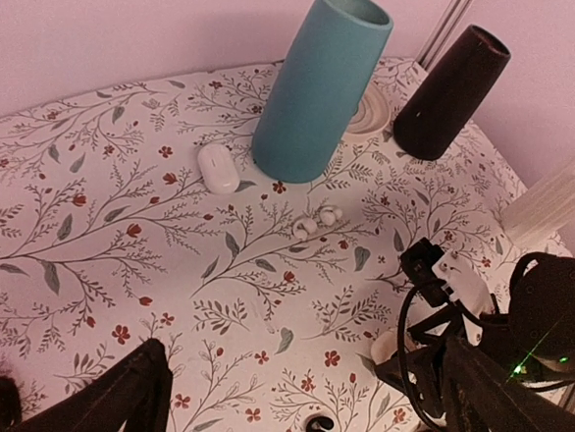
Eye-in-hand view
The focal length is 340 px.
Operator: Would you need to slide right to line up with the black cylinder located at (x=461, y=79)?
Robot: Yes.
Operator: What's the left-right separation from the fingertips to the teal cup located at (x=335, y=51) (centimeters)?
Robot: From here, 2 centimeters to the right.
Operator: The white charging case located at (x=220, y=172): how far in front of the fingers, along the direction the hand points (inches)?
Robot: The white charging case located at (x=220, y=172) is 10 inches ahead.
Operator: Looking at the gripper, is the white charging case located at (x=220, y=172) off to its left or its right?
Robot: Confirmed: left.
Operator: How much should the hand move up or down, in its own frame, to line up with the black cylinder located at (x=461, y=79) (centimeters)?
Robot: The TCP, moving up or down in the end effector's frame to center on the black cylinder located at (x=461, y=79), needs to go 5 centimeters up.
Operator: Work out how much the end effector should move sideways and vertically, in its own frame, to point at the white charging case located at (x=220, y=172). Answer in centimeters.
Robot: The in-plane displacement from the gripper axis to the white charging case located at (x=220, y=172) amounts to 9 centimeters to the left and 4 centimeters down.
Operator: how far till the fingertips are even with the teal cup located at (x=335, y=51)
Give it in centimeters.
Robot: Approximately 22 centimeters.
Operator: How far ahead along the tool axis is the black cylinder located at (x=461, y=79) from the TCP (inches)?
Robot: 14 inches.
